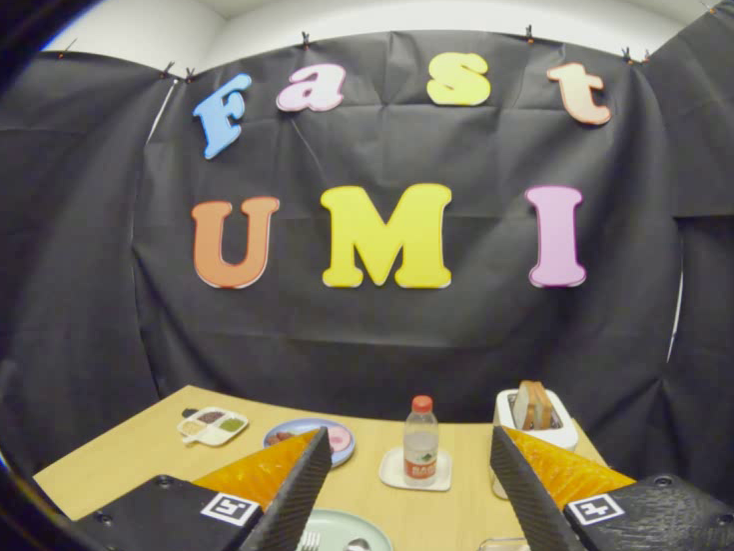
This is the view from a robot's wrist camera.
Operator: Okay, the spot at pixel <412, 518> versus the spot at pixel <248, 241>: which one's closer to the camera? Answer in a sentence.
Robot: The spot at pixel <412, 518> is closer to the camera.
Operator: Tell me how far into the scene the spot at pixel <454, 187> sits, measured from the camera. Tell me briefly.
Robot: Approximately 81.1 centimetres.
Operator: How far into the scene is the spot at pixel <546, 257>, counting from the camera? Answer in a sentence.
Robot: It's roughly 74.2 centimetres from the lens.
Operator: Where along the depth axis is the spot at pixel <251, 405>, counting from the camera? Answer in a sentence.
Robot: That's 81.1 centimetres.
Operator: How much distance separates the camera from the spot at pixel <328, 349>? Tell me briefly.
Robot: Roughly 88.9 centimetres.
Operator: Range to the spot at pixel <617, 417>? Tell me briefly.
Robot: Depth: 66.5 centimetres.
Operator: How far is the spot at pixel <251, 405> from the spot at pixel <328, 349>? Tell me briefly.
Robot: Somewhere around 30.3 centimetres.
